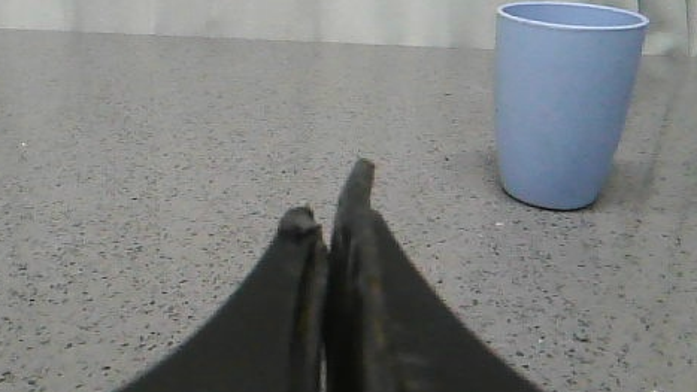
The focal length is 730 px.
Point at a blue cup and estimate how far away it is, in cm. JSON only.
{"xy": [566, 57], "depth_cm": 36.9}
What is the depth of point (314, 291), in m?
0.100
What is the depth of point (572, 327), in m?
0.301
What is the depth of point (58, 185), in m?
0.417
